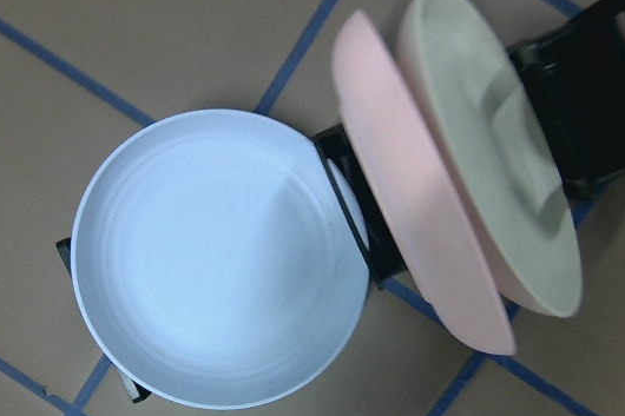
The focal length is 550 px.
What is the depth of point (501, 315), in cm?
23.4
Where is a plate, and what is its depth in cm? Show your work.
Pixel: (221, 273)
Endpoints: (152, 125), (271, 399)
Apparent size = √((271 - 152)² + (399 - 125)²) = 299 px
Actual size ≈ 19.9 cm
Depth = focal length × actual size / apparent size = 550 × 19.9 / 299 = 36.6 cm
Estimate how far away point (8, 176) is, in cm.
43.6
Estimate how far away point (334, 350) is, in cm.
38.5
